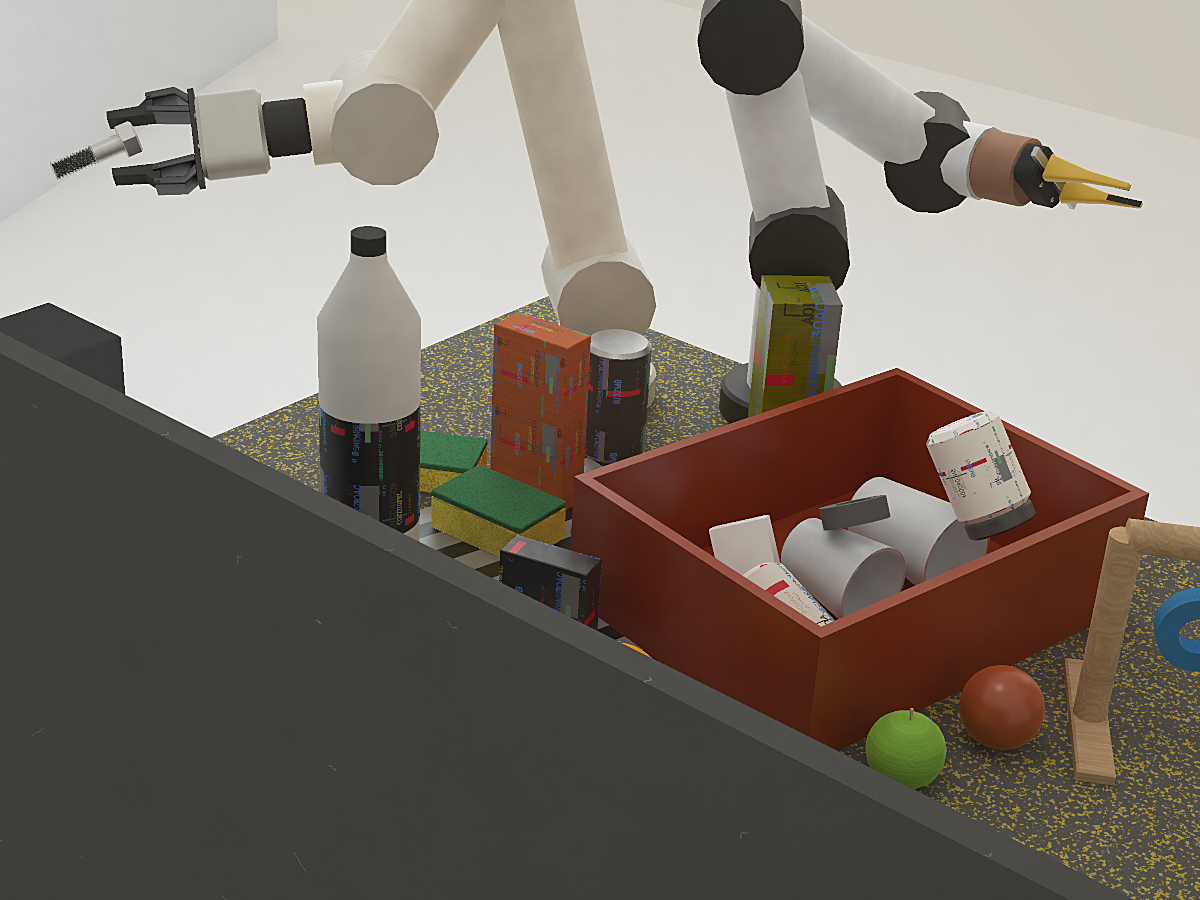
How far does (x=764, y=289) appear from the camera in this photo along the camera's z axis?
6.050 ft

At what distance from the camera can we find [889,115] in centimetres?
191.2

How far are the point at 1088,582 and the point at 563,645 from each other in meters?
0.771

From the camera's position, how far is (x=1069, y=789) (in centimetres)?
146.2

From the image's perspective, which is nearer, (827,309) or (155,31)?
(827,309)

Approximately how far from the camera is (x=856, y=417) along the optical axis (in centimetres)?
181.3

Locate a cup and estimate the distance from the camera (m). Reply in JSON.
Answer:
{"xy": [837, 564], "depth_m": 1.610}

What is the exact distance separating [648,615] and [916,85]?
5.041 metres

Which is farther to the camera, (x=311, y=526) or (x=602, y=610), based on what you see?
(x=602, y=610)

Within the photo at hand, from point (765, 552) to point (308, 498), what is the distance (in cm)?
61.6

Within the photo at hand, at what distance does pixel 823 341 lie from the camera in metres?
1.822

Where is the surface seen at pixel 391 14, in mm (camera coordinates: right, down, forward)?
(-748, -1563, 6776)

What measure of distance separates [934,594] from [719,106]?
468.5cm

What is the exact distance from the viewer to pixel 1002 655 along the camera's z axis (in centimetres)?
159.0

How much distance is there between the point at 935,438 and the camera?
1.612 meters

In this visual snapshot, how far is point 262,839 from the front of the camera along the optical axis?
4.153 ft

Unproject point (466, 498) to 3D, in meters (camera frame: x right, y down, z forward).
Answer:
(-0.122, 0.044, 1.731)
